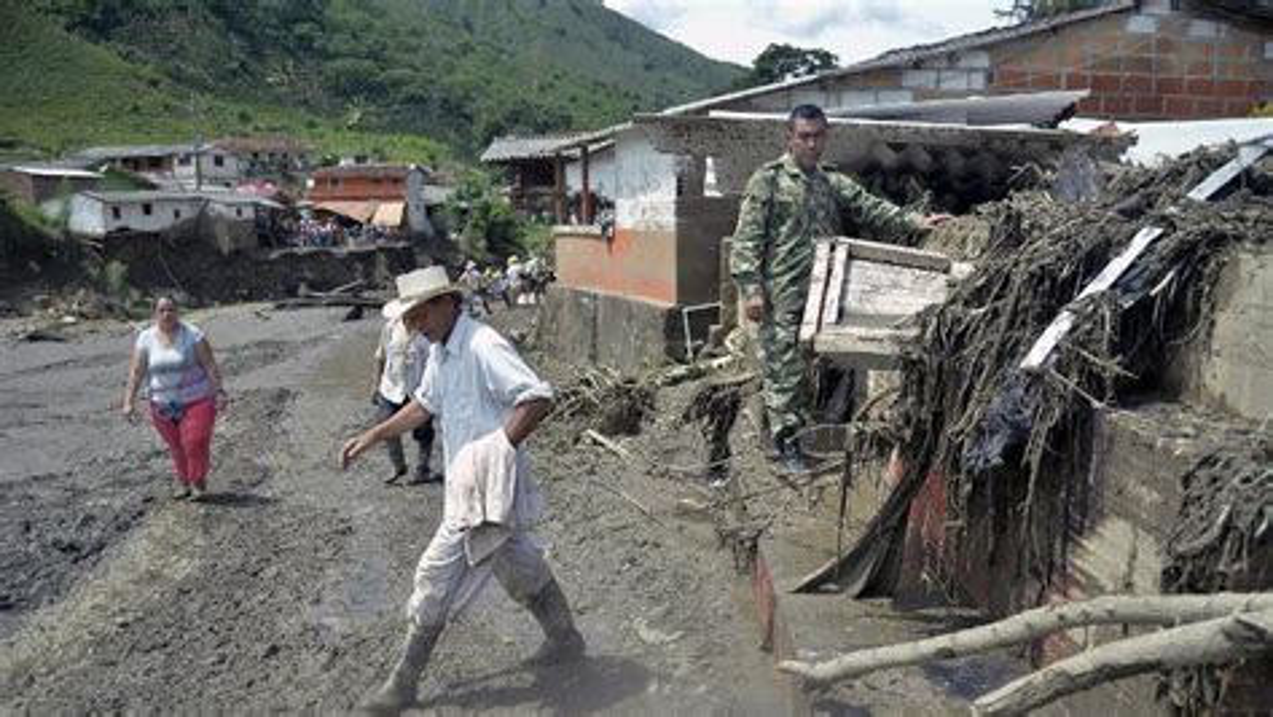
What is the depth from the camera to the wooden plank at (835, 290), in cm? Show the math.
Edges: (843, 243), (829, 326)
Real size parallel to the image plane ≈ 38.8 cm
Apparent size = √((843 - 829)² + (326 - 243)²) = 84 px
Focal length ≈ 1050 px
Depth = focal length × real size / apparent size = 1050 × 38.8 / 84 = 485.0 cm
